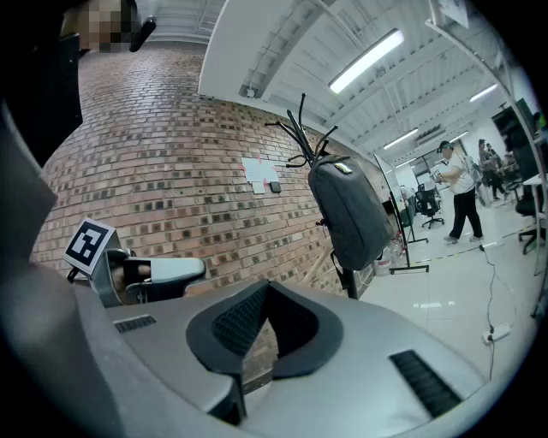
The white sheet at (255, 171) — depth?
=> ~98.2 centimetres
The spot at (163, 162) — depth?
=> ~63.1 centimetres
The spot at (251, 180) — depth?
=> ~93.9 centimetres
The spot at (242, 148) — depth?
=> ~98.1 centimetres
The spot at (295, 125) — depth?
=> ~64.7 centimetres
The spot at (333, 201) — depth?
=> ~41.3 centimetres
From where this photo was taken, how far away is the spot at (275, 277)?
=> ~83.4 centimetres
